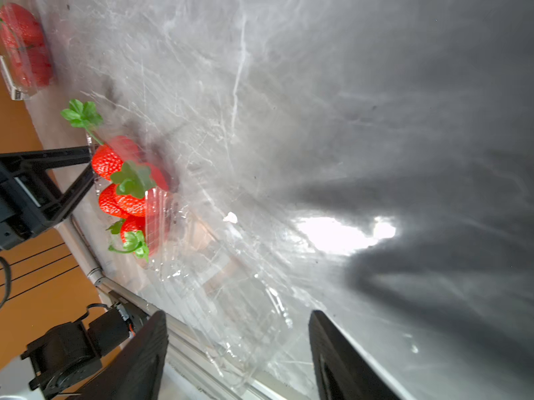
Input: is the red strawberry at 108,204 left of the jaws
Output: yes
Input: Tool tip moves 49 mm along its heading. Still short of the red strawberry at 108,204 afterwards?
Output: yes
